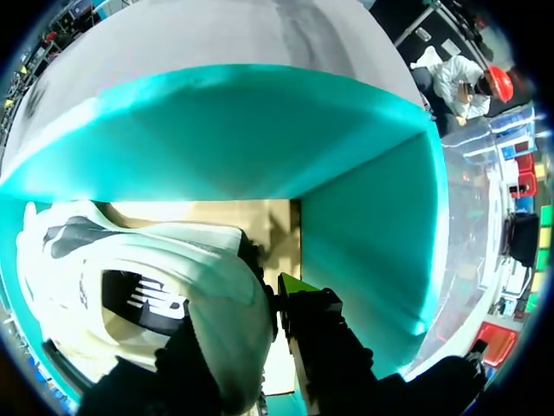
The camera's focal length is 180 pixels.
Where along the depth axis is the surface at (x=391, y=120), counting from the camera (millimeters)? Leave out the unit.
37
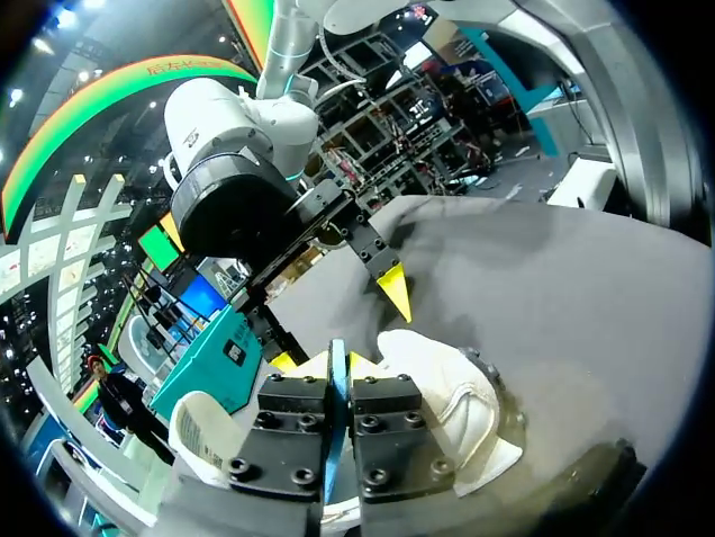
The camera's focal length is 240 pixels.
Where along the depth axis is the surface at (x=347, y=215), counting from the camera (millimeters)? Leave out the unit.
162
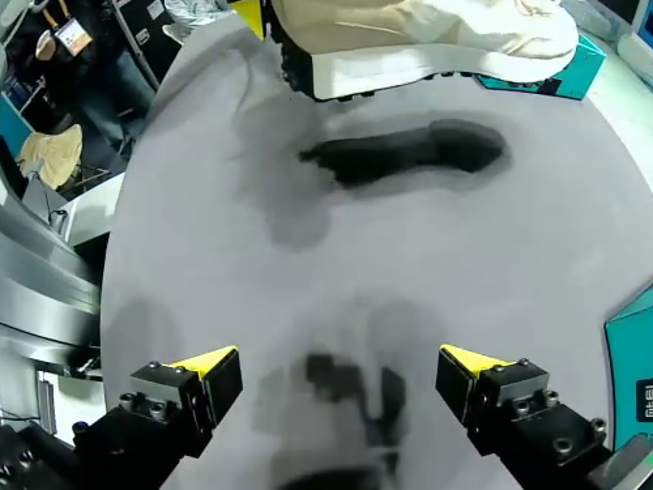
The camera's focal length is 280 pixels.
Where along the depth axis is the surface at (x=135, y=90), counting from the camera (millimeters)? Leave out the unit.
1094
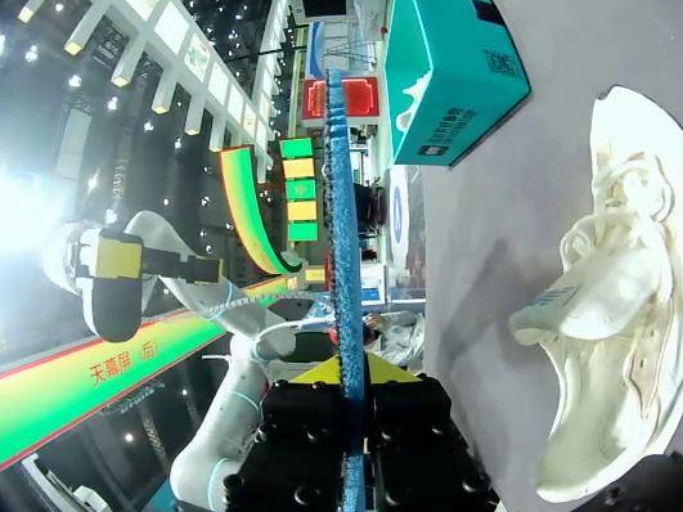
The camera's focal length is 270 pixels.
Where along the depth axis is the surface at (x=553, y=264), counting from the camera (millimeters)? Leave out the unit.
248
